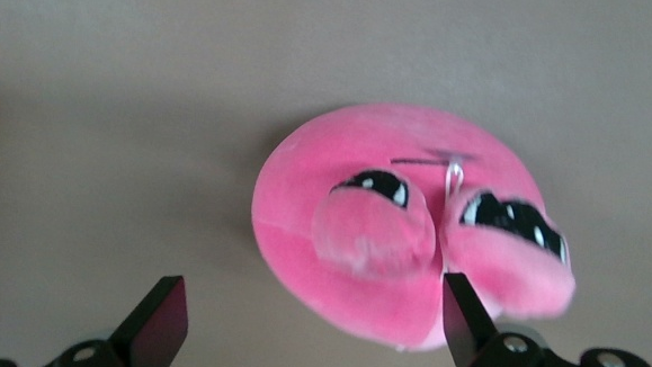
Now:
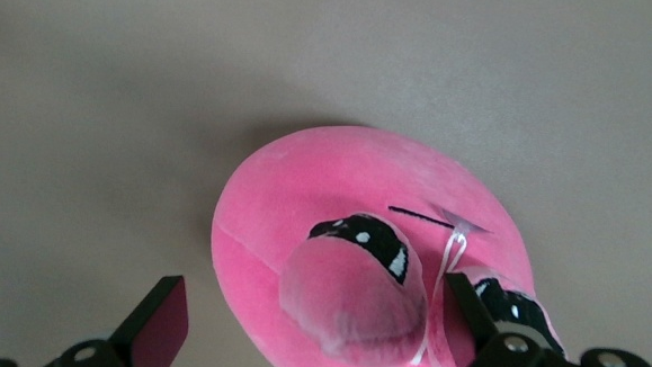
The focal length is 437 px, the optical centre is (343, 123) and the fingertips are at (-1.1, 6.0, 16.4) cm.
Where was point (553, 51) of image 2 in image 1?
out of view
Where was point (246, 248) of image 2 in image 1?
[283, 229]
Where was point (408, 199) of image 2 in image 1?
[405, 151]
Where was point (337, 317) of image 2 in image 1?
[357, 242]
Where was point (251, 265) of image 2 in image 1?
[292, 241]
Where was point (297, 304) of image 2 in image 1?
[327, 245]
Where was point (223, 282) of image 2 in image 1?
[273, 265]
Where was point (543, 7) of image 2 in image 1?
out of view
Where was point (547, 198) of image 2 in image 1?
[543, 124]
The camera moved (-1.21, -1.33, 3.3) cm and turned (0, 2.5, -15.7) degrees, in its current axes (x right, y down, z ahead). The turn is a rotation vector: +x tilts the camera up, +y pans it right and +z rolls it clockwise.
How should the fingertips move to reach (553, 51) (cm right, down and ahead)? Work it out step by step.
Match in image 1: out of view, so can't triangulate
Depth by eye ≈ 30.9 cm
Right of the camera = (x - centre x) · depth / focal length = (553 - 343) · 30.9 / 437 = 14.8 cm
Down from the camera = (y - centre y) · depth / focal length = (51 - 123) · 30.9 / 437 = -5.1 cm
From the fingertips = (right, down, depth) - fingertips = (14.8, -5.1, 30.9) - (-1.1, 6.0, 16.4) = (15.9, -11.1, 14.5) cm
Between the fingers? no
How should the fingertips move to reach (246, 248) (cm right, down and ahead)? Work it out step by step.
Match in image 1: (283, 229)
Lens distortion: small
Corrected for the turn = (283, 229) rotated by (0, -2.5, 15.7) degrees = (237, 207)
Disparity in y = 207 - 248 = -41 px
Pixels from centre = 207 - 123 = 84 px
Depth = (focal length · move down - pixels from centre · move ahead) / disparity = (437 · (-1.33) - 84 · 3.3) / (-41) = (-581.21 - 277.2) / (-41) = -858.41 / (-41) = 20.9 cm
Right of the camera = (x - centre x) · depth / focal length = (246 - 343) · 20.9 / 437 = -4.6 cm
Down from the camera = (y - centre y) · depth / focal length = (248 - 123) · 20.9 / 437 = 6.0 cm
From the fingertips = (right, down, depth) - fingertips = (-4.6, 6.0, 20.9) - (-1.1, 6.0, 16.4) = (-3.5, 0.0, 4.5) cm
Between the fingers? no
